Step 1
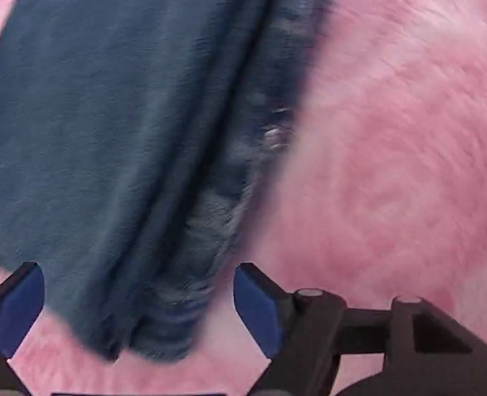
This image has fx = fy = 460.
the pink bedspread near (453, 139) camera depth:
6.7 in
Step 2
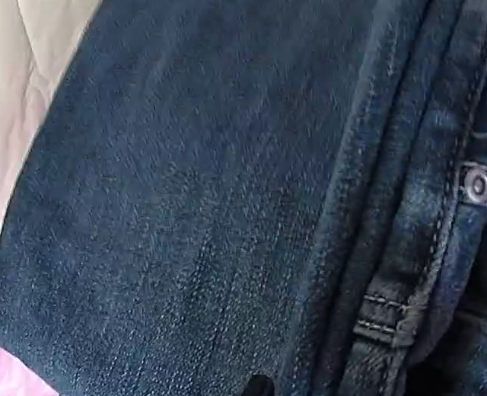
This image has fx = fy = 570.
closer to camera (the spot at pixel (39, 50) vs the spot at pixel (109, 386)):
the spot at pixel (109, 386)
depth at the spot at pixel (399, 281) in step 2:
4.4 in
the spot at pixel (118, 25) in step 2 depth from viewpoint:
10.0 in
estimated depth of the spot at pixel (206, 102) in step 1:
7.3 in
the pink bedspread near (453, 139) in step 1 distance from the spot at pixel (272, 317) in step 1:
4.4 in
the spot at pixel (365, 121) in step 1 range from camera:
7.4 in
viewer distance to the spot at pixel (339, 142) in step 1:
7.6 in
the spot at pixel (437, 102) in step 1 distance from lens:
6.9 in
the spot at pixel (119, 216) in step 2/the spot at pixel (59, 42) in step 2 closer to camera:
the spot at pixel (119, 216) in step 2
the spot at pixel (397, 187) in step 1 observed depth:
7.0 in
